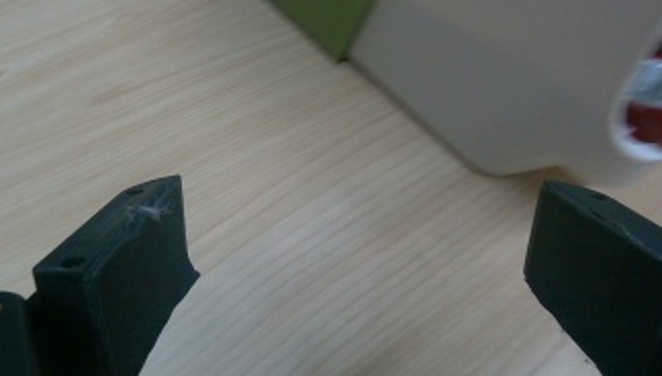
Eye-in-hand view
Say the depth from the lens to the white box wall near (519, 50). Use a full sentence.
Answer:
The distance between the lens and the white box wall near (519, 50) is 14.4 cm.
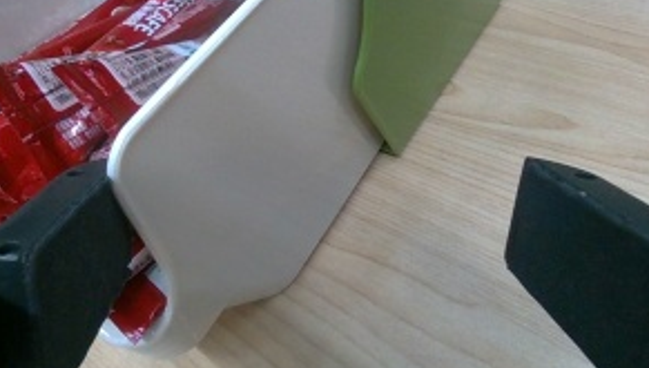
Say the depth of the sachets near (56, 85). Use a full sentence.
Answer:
The distance between the lens and the sachets near (56, 85) is 13.8 cm.
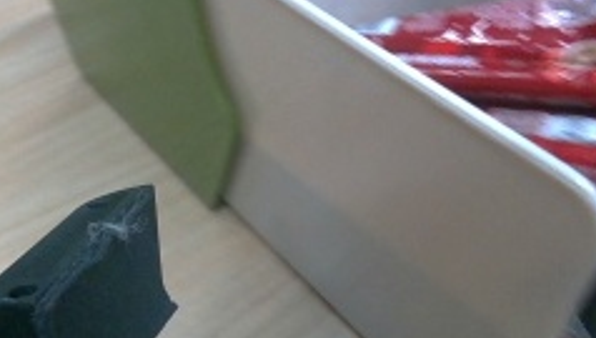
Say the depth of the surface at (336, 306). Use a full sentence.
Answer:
The distance between the lens and the surface at (336, 306) is 18.3 cm.
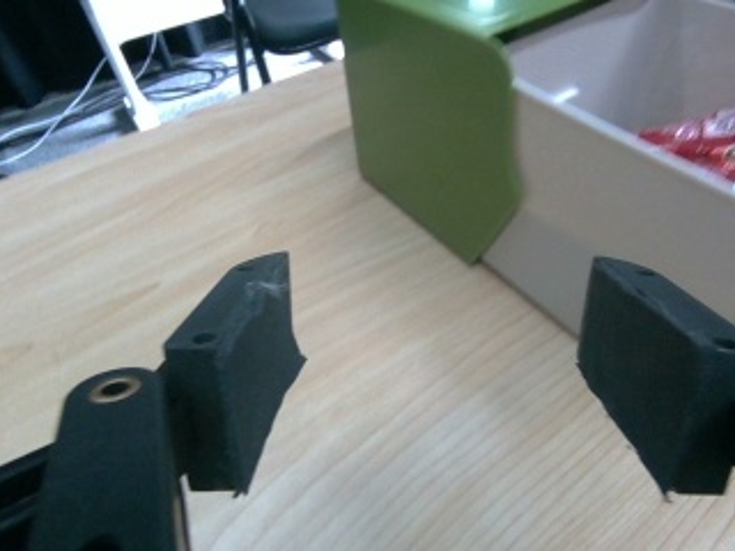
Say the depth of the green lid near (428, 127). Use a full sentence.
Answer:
The distance between the lens and the green lid near (428, 127) is 25.4 cm.
